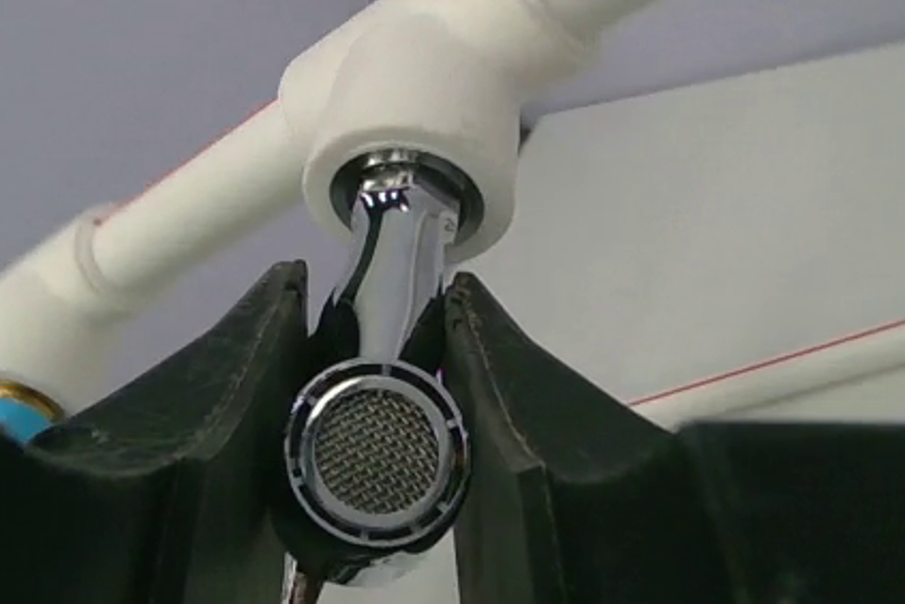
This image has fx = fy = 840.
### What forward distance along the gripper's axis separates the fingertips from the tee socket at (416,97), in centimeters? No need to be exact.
Roughly 2cm ahead of the tips.

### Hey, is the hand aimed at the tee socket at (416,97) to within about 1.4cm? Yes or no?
no

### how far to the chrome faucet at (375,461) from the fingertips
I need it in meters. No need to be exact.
The chrome faucet at (375,461) is 0.05m away.

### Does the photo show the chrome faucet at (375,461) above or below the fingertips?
The chrome faucet at (375,461) appears below the fingertips in the photo.

